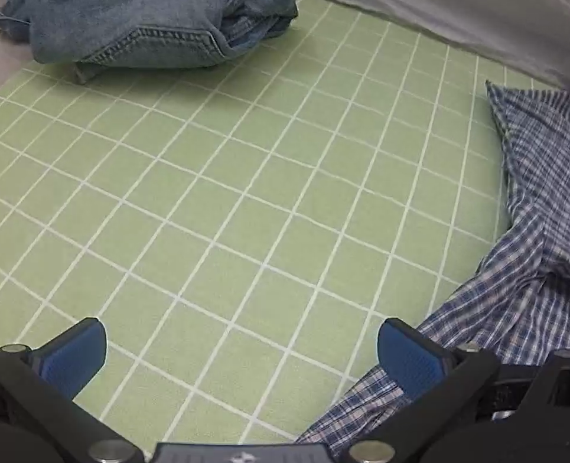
Q1. What's the camera depth reading for the surface at [138, 202]? A rough figure will do.
A1. Approximately 32cm.

Q2. From where this photo was taken, how far away is the surface at [67, 73]? A rough figure will do.
A2. Approximately 39cm.

Q3. What distance is the surface at [220, 174] from the camera at? A rough figure will do.
A3. Approximately 34cm.

Q4. What's the camera's distance to the surface at [425, 88]? A rough figure will do.
A4. Approximately 43cm.

Q5. Can you estimate how far the surface at [425, 88] is from the surface at [67, 73]? A rough figure will do.
A5. Approximately 37cm.

Q6. Compute the depth of the surface at [224, 343] in camera coordinates. A rough figure will do.
A6. Approximately 27cm.

Q7. Taking depth into account, what's the distance between the surface at [138, 202] and the surface at [224, 343]? A rough figure will do.
A7. Approximately 13cm.

